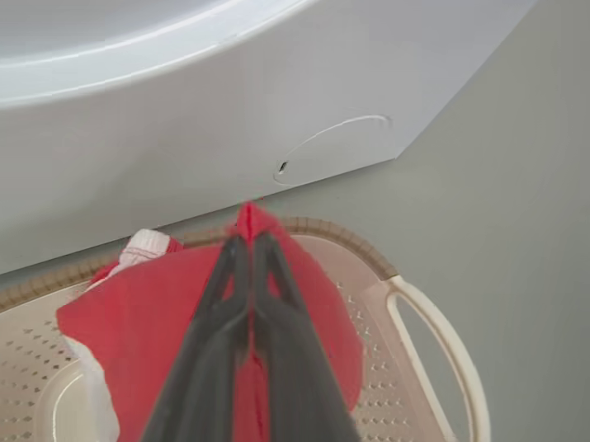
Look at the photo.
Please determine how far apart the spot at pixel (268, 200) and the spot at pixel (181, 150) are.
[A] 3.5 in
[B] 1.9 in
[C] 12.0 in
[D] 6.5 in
[D] 6.5 in
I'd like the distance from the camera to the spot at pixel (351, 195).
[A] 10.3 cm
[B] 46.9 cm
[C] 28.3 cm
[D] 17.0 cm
[B] 46.9 cm
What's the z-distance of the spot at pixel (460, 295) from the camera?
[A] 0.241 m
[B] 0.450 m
[B] 0.450 m
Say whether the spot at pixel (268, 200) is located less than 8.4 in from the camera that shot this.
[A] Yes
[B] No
[B] No
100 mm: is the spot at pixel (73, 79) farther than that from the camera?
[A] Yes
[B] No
[A] Yes
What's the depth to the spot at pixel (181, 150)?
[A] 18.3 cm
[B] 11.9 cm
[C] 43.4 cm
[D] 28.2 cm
[D] 28.2 cm
